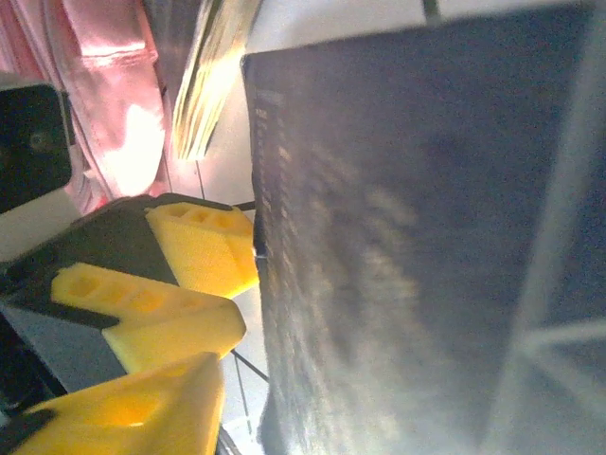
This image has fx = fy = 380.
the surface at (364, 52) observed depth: 8 centimetres
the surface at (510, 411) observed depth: 7 centimetres
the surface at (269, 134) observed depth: 11 centimetres
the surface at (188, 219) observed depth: 17 centimetres
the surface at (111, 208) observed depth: 17 centimetres
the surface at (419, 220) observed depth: 8 centimetres
